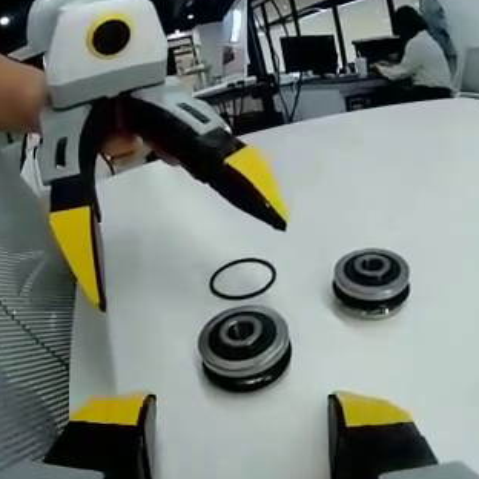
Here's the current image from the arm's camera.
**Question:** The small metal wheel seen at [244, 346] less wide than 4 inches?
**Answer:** yes

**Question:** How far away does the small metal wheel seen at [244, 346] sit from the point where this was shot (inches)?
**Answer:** 5 inches

